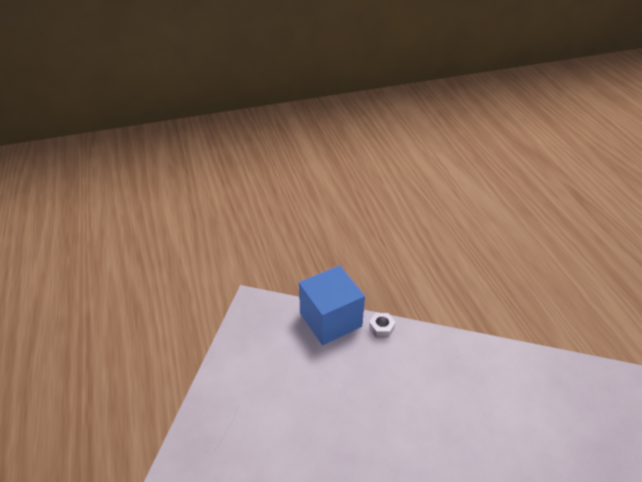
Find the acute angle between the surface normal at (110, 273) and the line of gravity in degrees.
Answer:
0°.
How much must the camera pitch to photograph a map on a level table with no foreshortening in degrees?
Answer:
47°.
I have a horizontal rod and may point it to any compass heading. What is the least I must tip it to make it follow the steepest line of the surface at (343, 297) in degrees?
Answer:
0°.
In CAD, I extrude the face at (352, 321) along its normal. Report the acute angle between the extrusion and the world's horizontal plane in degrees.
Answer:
0°.
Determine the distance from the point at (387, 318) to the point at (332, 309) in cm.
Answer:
5 centimetres.
